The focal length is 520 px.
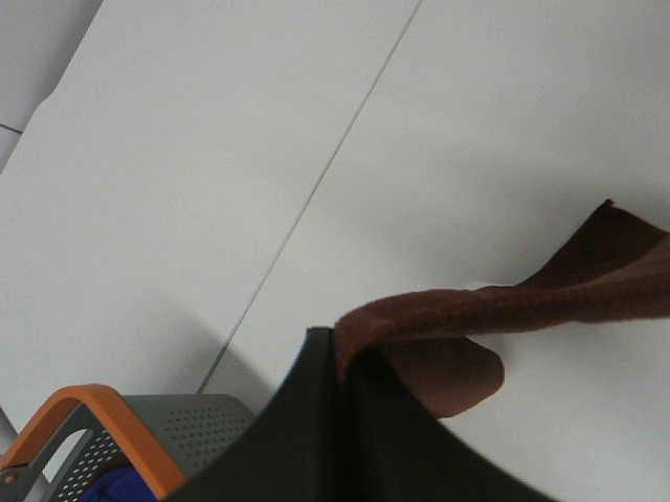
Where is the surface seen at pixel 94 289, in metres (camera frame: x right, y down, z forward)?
(-0.339, 0.087, 0.740)

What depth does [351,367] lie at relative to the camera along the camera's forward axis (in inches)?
3.80

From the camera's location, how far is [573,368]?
41.9cm

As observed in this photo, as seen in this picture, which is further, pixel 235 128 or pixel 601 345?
pixel 235 128

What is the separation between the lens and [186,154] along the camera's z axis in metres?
0.710

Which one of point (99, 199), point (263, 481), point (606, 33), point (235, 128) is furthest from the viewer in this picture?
point (99, 199)

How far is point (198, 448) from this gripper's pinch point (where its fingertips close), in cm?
36.5

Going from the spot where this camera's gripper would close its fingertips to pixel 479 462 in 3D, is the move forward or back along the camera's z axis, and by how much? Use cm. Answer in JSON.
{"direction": "back", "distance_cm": 5.3}

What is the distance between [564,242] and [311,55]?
1.221 ft

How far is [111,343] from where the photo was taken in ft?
2.288

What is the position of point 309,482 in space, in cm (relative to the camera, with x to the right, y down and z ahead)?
(-0.3, 3.0, 6.2)

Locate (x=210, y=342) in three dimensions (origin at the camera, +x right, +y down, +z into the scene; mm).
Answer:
(-144, 135, 613)

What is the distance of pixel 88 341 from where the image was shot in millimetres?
721

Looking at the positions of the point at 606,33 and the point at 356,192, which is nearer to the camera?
the point at 606,33

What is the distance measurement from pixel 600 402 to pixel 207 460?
0.314 m

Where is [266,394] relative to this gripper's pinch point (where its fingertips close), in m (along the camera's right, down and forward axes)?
(-0.072, 0.148, 0.437)

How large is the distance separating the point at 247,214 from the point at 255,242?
3.9 centimetres

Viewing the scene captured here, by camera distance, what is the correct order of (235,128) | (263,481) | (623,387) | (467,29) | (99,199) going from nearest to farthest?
1. (263,481)
2. (623,387)
3. (467,29)
4. (235,128)
5. (99,199)

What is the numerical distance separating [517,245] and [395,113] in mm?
195

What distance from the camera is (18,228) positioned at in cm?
87.1

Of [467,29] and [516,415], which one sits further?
[467,29]

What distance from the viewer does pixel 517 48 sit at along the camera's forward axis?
50.9cm

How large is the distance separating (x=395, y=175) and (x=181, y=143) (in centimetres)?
33.4

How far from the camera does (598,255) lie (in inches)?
16.78

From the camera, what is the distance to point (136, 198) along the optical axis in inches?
29.17

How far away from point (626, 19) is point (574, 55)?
5.1 cm

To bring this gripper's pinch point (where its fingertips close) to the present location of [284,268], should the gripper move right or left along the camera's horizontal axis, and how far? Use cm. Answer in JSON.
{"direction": "left", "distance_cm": 5.5}
